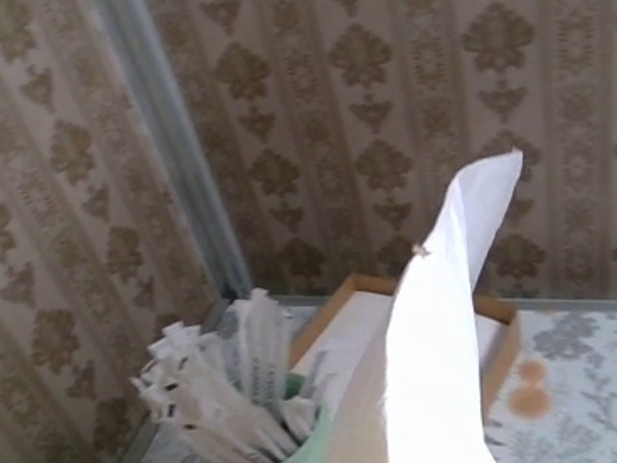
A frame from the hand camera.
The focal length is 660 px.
Question: The spot at column 300, row 39 further away than the spot at column 454, row 340? Answer yes or no.
Answer: yes

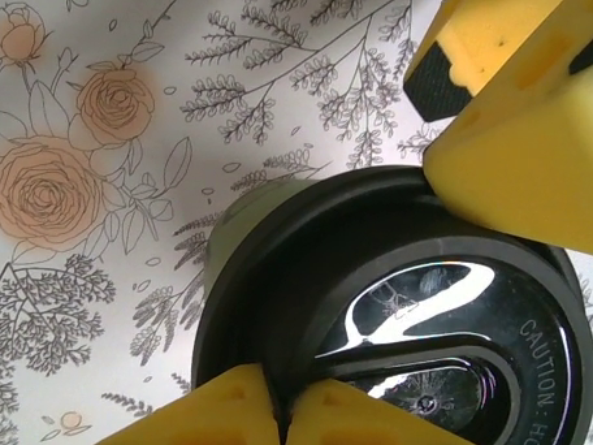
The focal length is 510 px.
Question: The spot at column 281, row 427 further away than the spot at column 18, row 89? Answer yes or no.
Answer: no

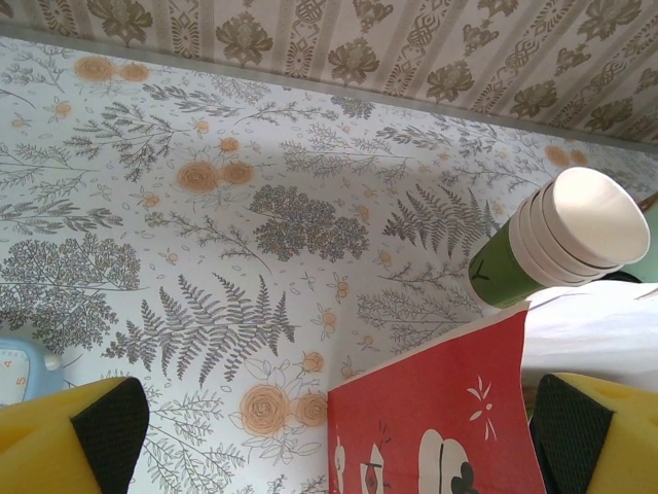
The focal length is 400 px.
Question: The spot at column 596, row 385 further away than the spot at column 396, row 147? Answer yes or no.
Answer: no

